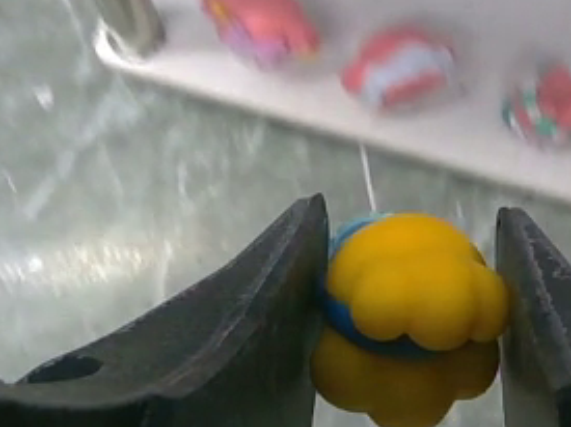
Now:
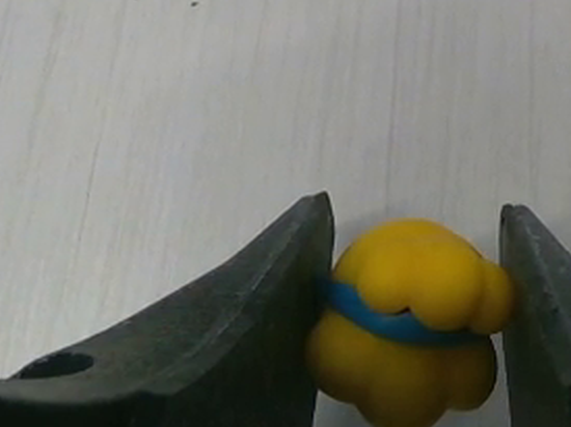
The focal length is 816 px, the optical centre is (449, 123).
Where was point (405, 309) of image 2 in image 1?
moved
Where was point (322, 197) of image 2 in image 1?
on the gripper
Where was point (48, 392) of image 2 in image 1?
on the gripper
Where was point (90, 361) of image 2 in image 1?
on the gripper
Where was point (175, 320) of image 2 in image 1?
on the gripper
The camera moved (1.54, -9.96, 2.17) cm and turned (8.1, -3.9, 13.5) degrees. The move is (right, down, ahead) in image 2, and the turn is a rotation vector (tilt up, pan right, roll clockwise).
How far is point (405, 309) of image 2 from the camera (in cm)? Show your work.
Match in image 1: it moved, so can't triangulate
Estimated depth: about 12.1 cm
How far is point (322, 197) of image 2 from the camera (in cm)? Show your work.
Match in image 1: it moves with the camera, so can't triangulate
Estimated depth: about 15.2 cm
